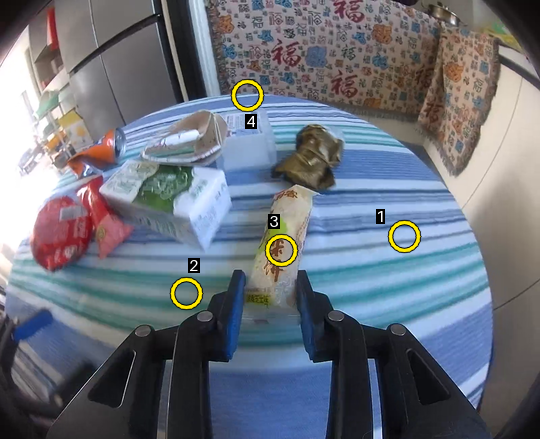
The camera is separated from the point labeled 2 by 127 millimeters.
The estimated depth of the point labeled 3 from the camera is 115 millimeters.
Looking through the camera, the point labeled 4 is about 344 millimeters away.
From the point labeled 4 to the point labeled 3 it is 347 millimeters.
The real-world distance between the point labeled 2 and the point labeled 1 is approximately 172 millimeters.
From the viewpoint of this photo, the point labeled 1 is 144 millimeters away.
